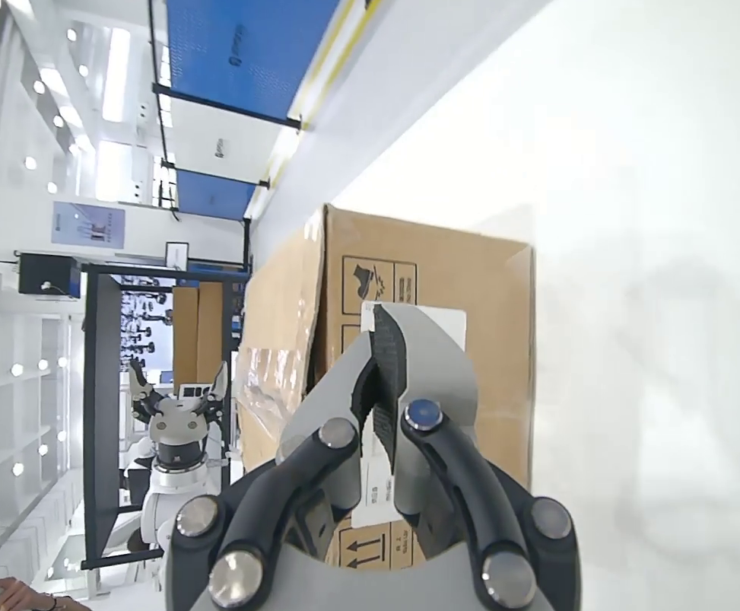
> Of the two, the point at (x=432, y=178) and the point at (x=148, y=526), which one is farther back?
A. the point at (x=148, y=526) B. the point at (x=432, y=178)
A
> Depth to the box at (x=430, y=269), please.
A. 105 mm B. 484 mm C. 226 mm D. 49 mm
C
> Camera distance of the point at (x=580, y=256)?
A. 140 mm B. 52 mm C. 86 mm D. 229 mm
D
